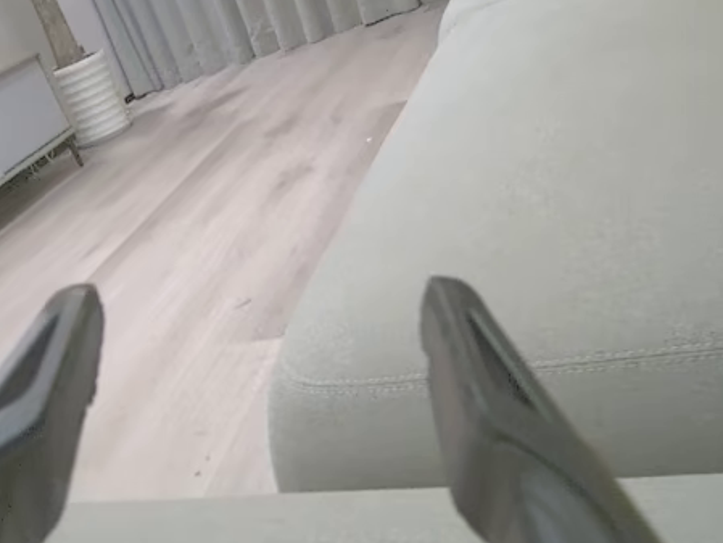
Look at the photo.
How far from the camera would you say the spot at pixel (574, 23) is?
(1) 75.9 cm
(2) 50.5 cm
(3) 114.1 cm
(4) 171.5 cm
3
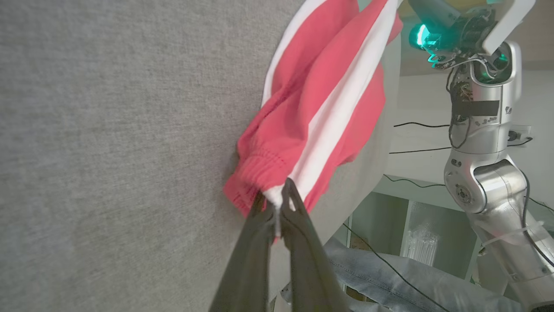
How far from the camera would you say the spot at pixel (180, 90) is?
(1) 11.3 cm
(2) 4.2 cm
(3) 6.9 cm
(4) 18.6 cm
1
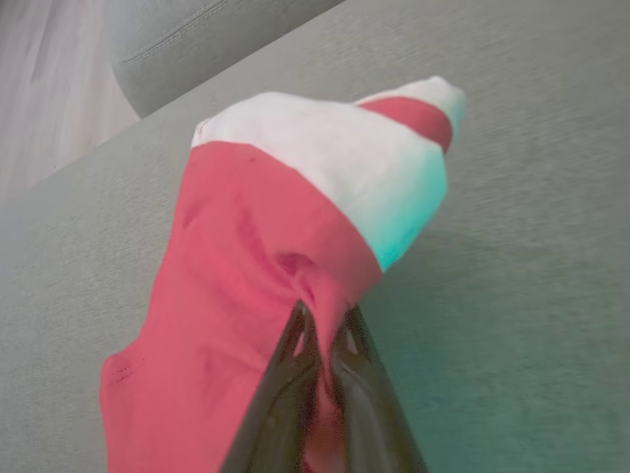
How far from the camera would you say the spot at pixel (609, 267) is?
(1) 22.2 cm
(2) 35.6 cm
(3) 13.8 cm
3
